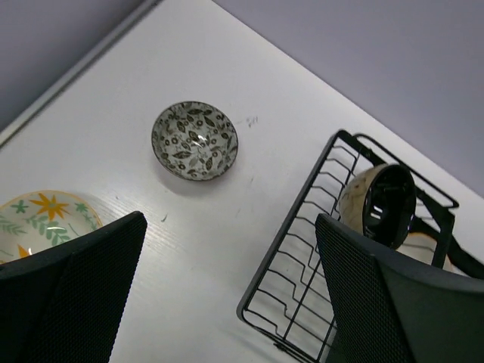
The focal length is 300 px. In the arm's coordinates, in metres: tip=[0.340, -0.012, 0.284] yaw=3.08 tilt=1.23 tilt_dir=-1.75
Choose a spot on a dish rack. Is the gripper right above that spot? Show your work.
Dish rack: pixel (284, 302)
Spot straight below the gripper: (172, 259)
Gap right in the picture ~ 0.165 m
Gap up in the picture ~ -0.057 m
Picture right, in the arm's axes = (cos(yaw), sin(yaw)) = (cos(3.08), sin(3.08)) = (-0.998, 0.062)
Picture up, in the arm's axes = (-sin(yaw), cos(yaw)) = (-0.062, -0.998)
Move = gap right * picture right + gap up * picture up = 0.165 * (-0.998, 0.062) + (-0.057) * (-0.062, -0.998) = (-0.161, 0.067) m
New position = tip + move = (0.340, -0.012) + (-0.161, 0.067) = (0.179, 0.055) m
Length of the move = sqrt((-0.161)**2 + 0.067**2) = 0.174 m
Lined up (within 0.02 m)? 0.174 >= 0.02, so no
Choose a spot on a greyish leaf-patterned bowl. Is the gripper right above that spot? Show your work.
Greyish leaf-patterned bowl: pixel (193, 138)
Spot straight below the gripper: (172, 259)
Gap right in the picture ~ 0.015 m
Gap up in the picture ~ 0.177 m
Picture right, in the arm's axes = (cos(yaw), sin(yaw)) = (cos(3.08), sin(3.08)) = (-0.998, 0.062)
Picture up, in the arm's axes = (-sin(yaw), cos(yaw)) = (-0.062, -0.998)
Move = gap right * picture right + gap up * picture up = 0.015 * (-0.998, 0.062) + 0.177 * (-0.062, -0.998) = (-0.026, -0.176) m
New position = tip + move = (0.340, -0.012) + (-0.026, -0.176) = (0.314, -0.188) m
Length of the move = sqrt((-0.026)**2 + (-0.176)**2) = 0.178 m
Lined up (within 0.02 m)? 0.178 >= 0.02, so no
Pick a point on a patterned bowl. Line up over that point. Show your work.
Patterned bowl: pixel (42, 219)
Spot straight below the gripper: (172, 259)
Gap right in the picture ~ -0.160 m
Gap up in the picture ~ 0.038 m
Picture right, in the arm's axes = (cos(yaw), sin(yaw)) = (cos(3.08), sin(3.08)) = (-0.998, 0.062)
Picture up, in the arm's axes = (-sin(yaw), cos(yaw)) = (-0.062, -0.998)
Move = gap right * picture right + gap up * picture up = -0.160 * (-0.998, 0.062) + 0.038 * (-0.062, -0.998) = (0.157, -0.048) m
New position = tip + move = (0.340, -0.012) + (0.157, -0.048) = (0.497, -0.060) m
Length of the move = sqrt(0.157**2 + (-0.048)**2) = 0.164 m
Lined up before moving (within 0.02 m)? 0.164 >= 0.02, so no
